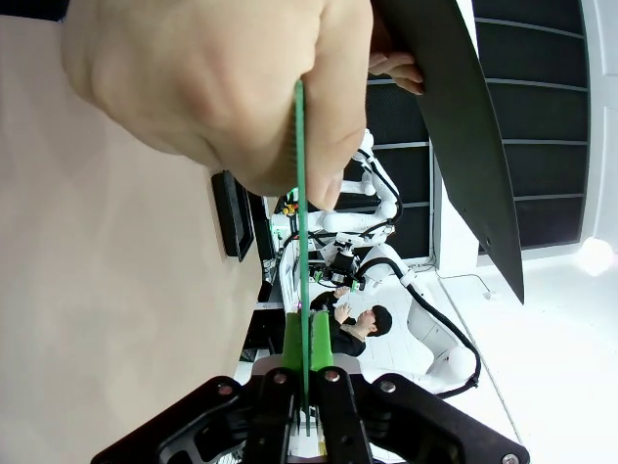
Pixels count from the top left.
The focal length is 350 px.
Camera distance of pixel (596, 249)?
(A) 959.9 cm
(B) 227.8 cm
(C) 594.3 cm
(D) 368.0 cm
(B) 227.8 cm
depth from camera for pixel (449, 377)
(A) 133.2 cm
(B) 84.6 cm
(B) 84.6 cm
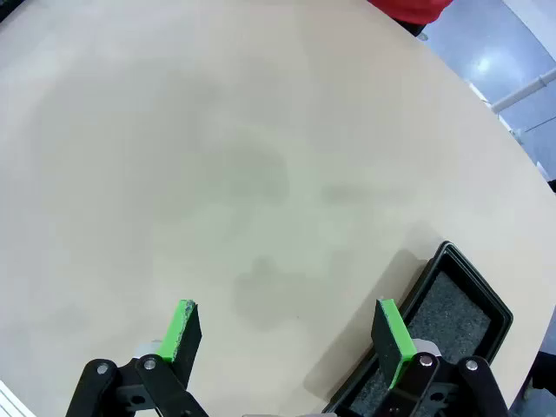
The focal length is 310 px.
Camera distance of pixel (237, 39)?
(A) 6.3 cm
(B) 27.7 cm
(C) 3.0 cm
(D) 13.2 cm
(B) 27.7 cm
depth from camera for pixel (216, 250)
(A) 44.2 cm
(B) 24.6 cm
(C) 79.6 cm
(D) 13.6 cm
(B) 24.6 cm
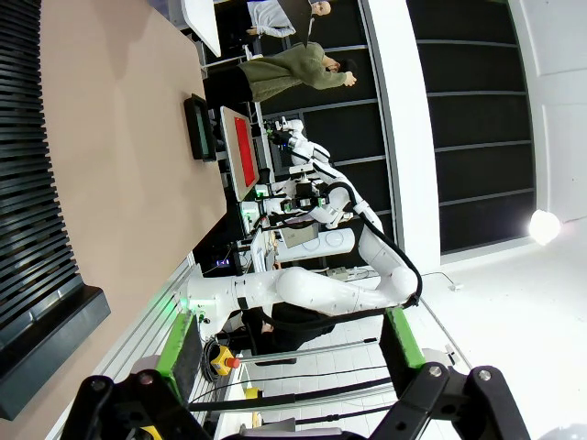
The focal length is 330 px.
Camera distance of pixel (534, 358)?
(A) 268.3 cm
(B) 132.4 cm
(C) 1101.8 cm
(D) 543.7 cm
(A) 268.3 cm
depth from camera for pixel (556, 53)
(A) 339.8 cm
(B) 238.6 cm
(A) 339.8 cm
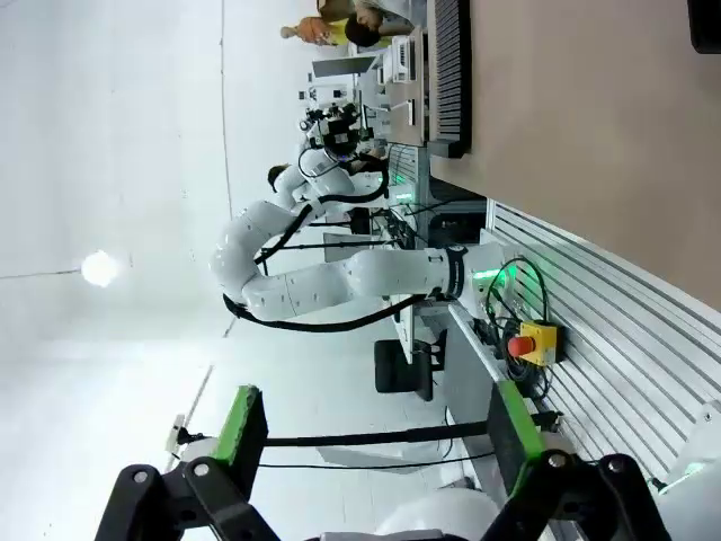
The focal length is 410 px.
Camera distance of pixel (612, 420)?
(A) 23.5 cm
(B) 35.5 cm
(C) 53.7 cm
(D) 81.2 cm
(C) 53.7 cm
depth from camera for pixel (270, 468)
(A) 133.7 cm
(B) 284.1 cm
(B) 284.1 cm
